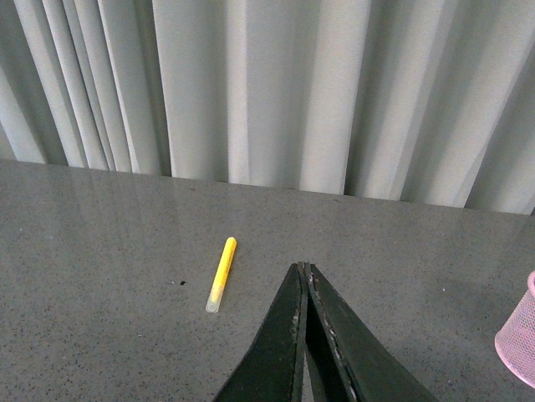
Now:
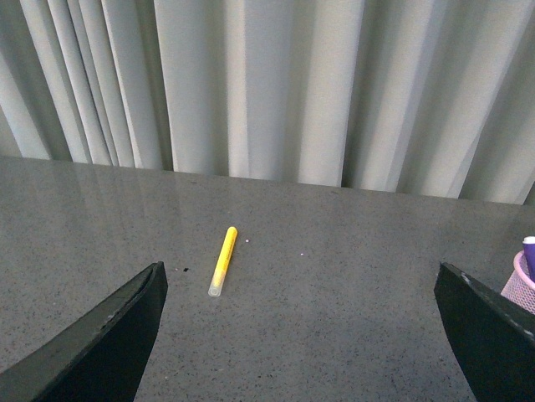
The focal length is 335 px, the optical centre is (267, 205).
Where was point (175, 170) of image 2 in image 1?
[174, 176]
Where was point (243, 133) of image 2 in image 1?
[244, 139]
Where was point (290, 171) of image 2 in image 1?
[291, 177]
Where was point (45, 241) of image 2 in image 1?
[37, 251]
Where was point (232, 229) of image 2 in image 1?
[232, 239]
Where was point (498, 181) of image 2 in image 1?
[505, 190]
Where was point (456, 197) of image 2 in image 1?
[462, 206]
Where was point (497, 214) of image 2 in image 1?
[505, 225]
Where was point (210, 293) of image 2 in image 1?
[207, 309]
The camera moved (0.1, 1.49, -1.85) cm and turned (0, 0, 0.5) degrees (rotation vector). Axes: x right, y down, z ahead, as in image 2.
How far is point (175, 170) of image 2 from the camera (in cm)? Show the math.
Same point in image 1: (174, 176)
Lens distortion: small
Without the rotation = (174, 176) rotated by (0, 0, -0.5) degrees = (174, 177)
Disparity in y = 177 - 170 = 7 px, too small to triangulate
Estimated depth ~ 70.5 cm
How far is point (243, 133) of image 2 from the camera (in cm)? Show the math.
Same point in image 1: (244, 139)
Lens distortion: small
Without the rotation = (244, 139) rotated by (0, 0, -0.5) degrees = (243, 139)
Disparity in y = 139 - 133 = 6 px, too small to triangulate
Estimated depth ~ 63.6 cm
